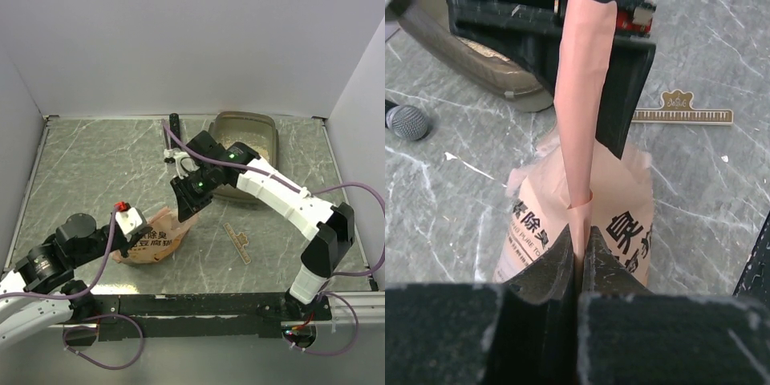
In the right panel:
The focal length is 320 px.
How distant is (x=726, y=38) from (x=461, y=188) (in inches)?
18.05

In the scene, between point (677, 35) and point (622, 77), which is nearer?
point (622, 77)

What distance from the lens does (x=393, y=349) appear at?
0.03 meters

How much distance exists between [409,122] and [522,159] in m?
0.17

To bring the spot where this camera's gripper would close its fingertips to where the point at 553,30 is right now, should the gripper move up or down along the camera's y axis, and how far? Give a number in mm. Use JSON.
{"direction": "up", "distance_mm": 96}

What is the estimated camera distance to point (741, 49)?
0.46 meters

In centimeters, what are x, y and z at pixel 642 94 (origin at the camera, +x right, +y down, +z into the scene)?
(9.7, -14.3, 45.7)

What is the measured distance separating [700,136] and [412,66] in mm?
505

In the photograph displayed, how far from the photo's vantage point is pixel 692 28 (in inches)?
19.49

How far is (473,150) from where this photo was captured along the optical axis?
1.537ft

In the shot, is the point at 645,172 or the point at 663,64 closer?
the point at 645,172

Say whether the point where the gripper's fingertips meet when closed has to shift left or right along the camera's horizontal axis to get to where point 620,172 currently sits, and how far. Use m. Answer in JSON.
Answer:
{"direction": "right", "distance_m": 0.020}

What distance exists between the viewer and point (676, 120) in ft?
1.38

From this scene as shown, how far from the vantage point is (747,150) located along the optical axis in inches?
15.41

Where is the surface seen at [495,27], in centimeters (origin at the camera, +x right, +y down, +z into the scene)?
(-3.8, -7.7, 14.9)

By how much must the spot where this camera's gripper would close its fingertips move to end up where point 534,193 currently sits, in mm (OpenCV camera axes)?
(-27, -18, 19)

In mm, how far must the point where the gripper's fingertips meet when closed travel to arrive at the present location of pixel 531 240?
39

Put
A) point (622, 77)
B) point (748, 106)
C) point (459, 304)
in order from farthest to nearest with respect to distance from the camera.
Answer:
1. point (748, 106)
2. point (622, 77)
3. point (459, 304)

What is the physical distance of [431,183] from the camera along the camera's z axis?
459mm

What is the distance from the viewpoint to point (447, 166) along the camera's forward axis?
465mm

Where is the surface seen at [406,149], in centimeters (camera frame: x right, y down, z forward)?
(-26.0, -6.7, 49.3)

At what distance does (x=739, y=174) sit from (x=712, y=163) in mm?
36

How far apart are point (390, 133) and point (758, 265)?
55.5 centimetres

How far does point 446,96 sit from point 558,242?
489mm

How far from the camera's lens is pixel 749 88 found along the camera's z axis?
1.407 ft

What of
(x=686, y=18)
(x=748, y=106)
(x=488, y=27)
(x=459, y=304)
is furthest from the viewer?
(x=686, y=18)

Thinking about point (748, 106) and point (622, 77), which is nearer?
point (622, 77)
